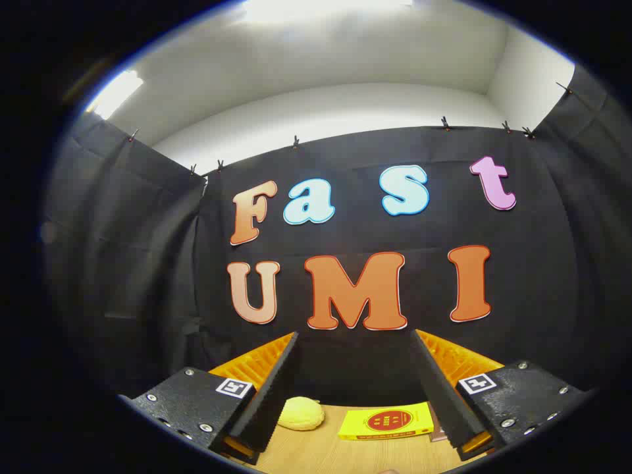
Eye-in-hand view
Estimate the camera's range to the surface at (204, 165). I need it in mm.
1665
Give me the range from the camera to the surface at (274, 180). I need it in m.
1.001
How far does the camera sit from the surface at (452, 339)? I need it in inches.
20.8
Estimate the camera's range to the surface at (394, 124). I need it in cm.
117.8
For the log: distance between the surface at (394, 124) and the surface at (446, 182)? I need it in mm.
794
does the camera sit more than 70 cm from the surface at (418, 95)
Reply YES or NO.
YES
